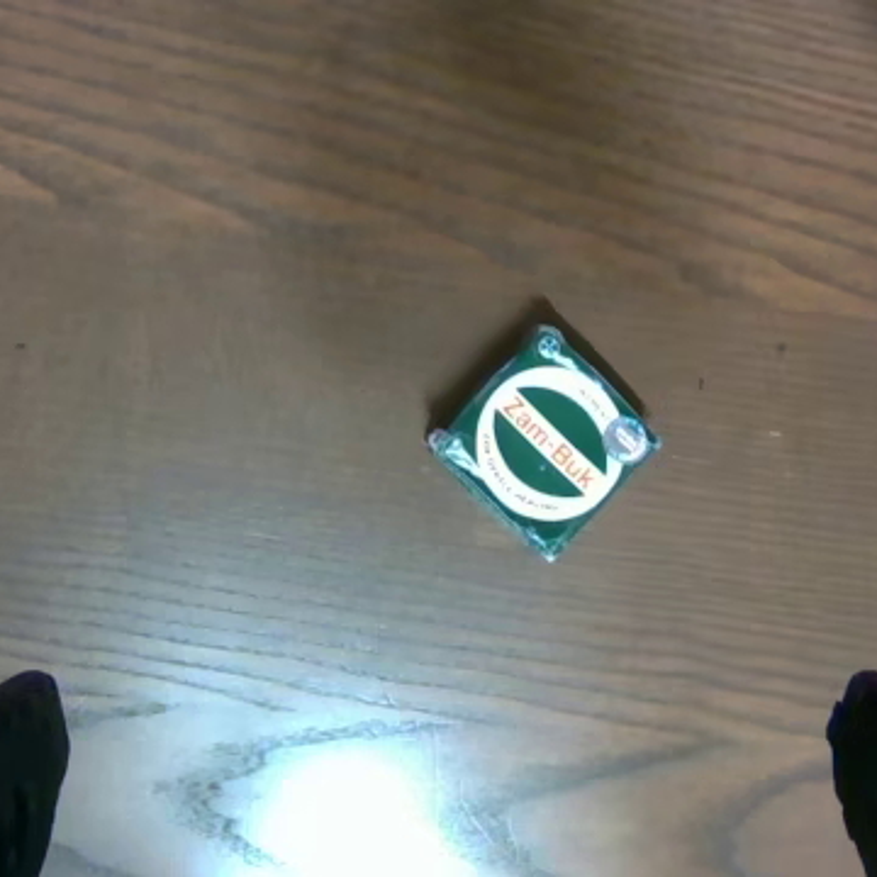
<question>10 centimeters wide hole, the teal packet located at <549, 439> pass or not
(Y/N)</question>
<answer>Y.</answer>
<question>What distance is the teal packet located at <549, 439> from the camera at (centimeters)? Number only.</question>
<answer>29.0</answer>
